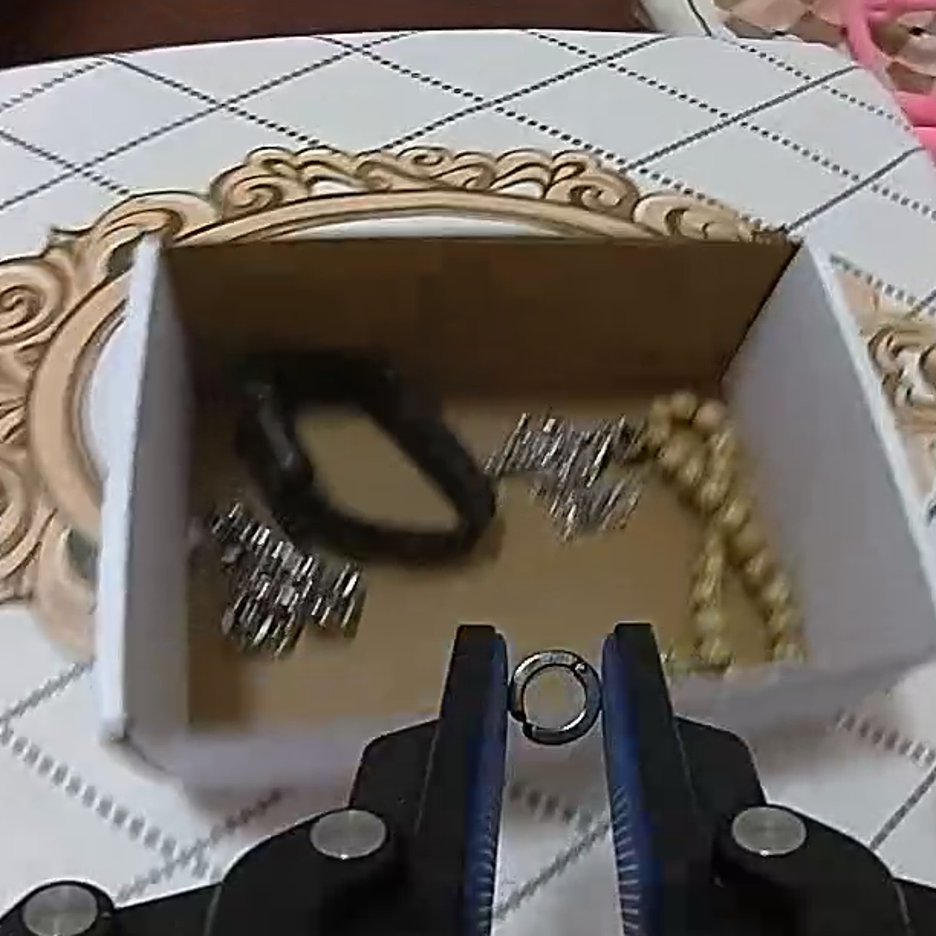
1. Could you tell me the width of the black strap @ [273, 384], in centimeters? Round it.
Approx. 7 cm
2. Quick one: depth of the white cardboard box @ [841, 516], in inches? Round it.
Approx. 10 in
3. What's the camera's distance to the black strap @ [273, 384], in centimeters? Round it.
Approx. 24 cm
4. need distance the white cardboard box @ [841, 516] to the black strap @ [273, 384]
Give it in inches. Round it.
Approx. 6 in
